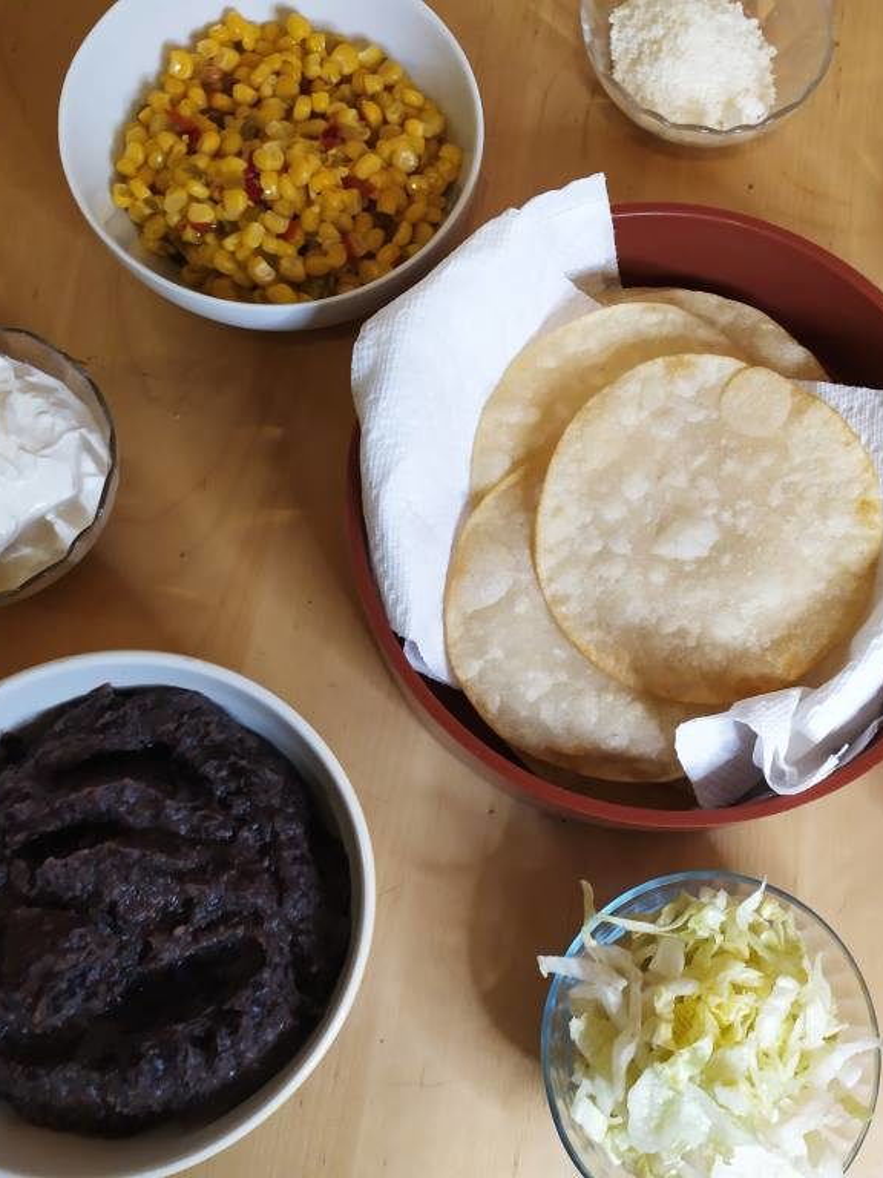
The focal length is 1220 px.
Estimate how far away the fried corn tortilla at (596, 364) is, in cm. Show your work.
Opposite edges: (470, 499), (736, 352)
True size ≈ 11.4 cm
Size in the image = sqrt((736 - 470)^2 + (499 - 352)^2) = 304 px
Distance from the camera = focal length * true size / size in the image = 1220 * 11.4 / 304 = 45.8 cm
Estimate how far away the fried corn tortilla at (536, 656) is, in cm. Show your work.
Opposite edges: (491, 488), (669, 782)
True size ≈ 11.9 cm
Size in the image = sqrt((669 - 491)^2 + (782 - 488)^2) = 344 px
Distance from the camera = focal length * true size / size in the image = 1220 * 11.9 / 344 = 42.2 cm
